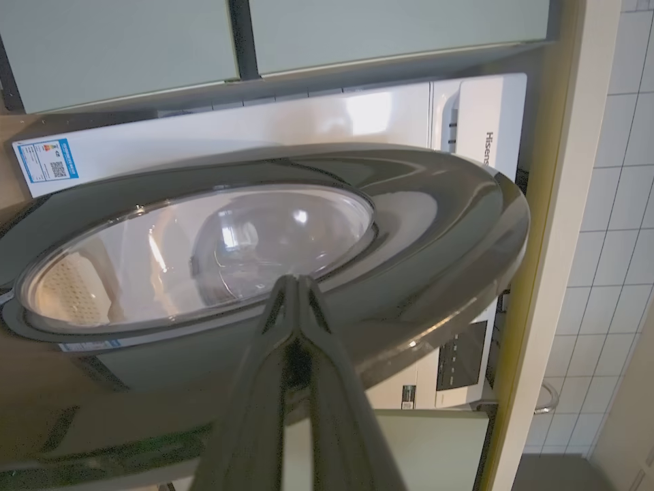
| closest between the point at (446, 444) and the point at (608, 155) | the point at (446, 444) |
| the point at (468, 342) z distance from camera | 60.1cm |
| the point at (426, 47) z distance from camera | 41.2cm |
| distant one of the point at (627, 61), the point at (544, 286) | the point at (627, 61) |
